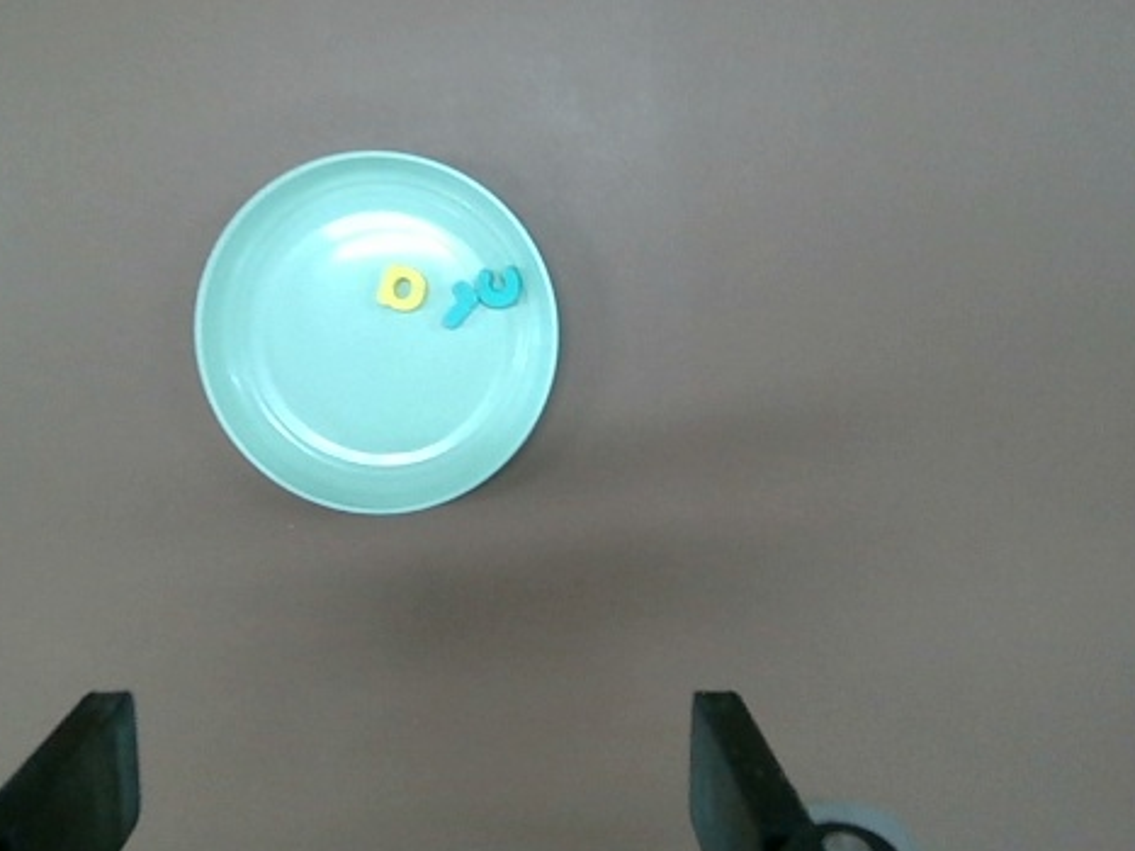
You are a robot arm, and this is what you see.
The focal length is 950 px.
<question>Measured side to side, is the green plate larger than 30 centimetres? Answer yes or no.</question>
<answer>no</answer>
<question>Can you tell how far the green plate is from the camera (centimeters)?</question>
<answer>53.1</answer>
